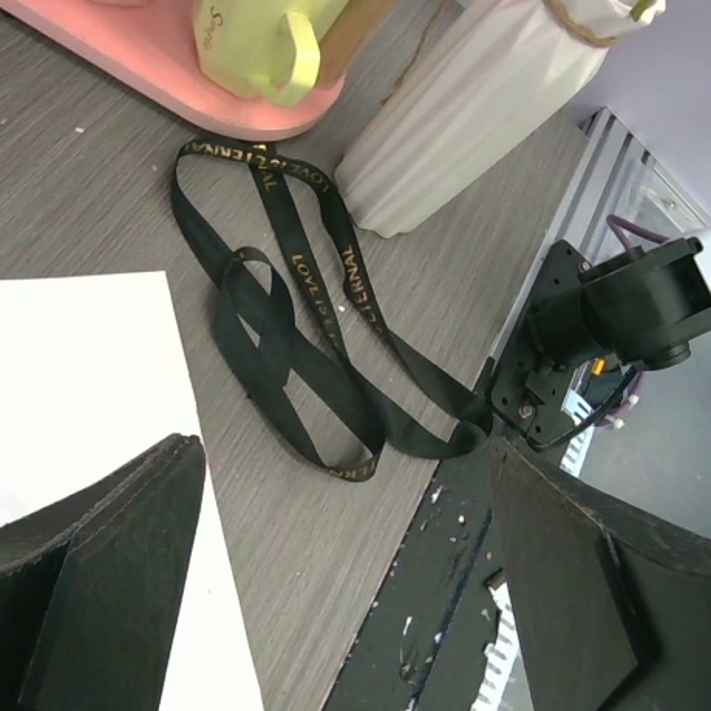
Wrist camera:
Does moving the paper near (14, 390) to the image centre require decreasing its x-coordinate? -> no
If I flick the paper near (14, 390) sideways toward whichever left-or-right border of the image is closest, does it go left or right? -> left
